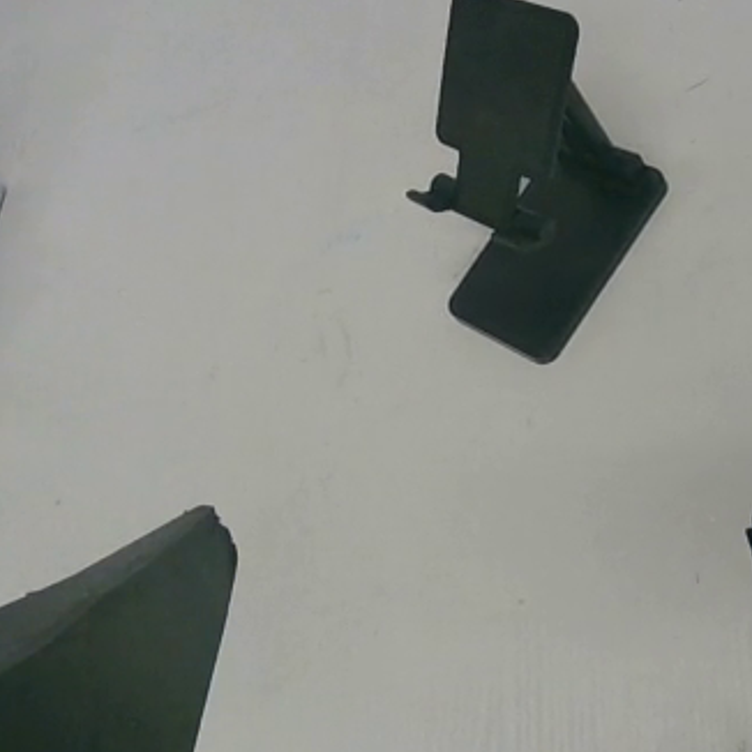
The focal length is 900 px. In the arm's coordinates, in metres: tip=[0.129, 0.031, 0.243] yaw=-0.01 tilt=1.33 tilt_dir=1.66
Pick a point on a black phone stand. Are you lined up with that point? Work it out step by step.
Black phone stand: at (566, 201)
Going straight down, the gripper lands at: (738, 687)
Gap right in the picture ≈ -0.059 m
Gap up in the picture ≈ 0.243 m
Picture right, in the arm's axes = (cos(yaw), sin(yaw)) = (cos(-0.01), sin(-0.01)) = (1.000, -0.010)
Picture up, in the arm's axes = (-sin(yaw), cos(yaw)) = (0.010, 1.000)
Move = gap right · picture right + gap up · picture up = -0.059 · (1.000, -0.010) + 0.243 · (0.010, 1.000) = (-0.057, 0.244) m
New position = tip + move = (0.129, 0.031) + (-0.057, 0.244) = (0.072, 0.275) m
Distance to move = √((-0.057)² + 0.244²) = 0.251 m
Lined up (within 0.02 m)? 0.251 ≥ 0.02, so no
